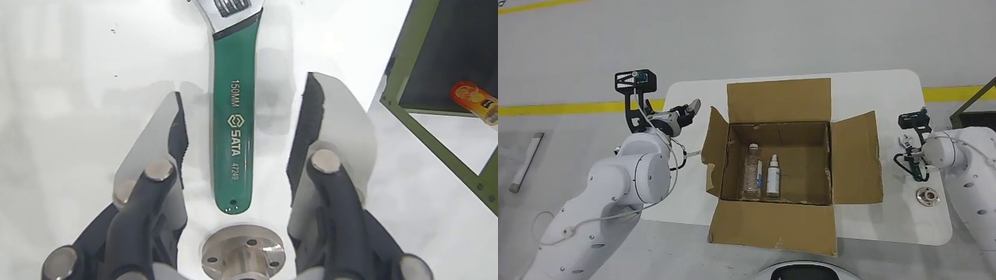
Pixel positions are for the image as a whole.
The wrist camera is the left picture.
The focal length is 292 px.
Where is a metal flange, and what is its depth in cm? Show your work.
Pixel: (242, 256)
Opposite edges: (201, 257), (286, 257)
Size in the image = 286 - 201 = 85 px
Real size: about 5.4 cm
Distance from the camera = focal length * real size / size in the image = 292 * 5.4 / 85 = 18.6 cm
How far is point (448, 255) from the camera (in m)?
1.319
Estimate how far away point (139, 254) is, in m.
0.064
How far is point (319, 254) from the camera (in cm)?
6.9
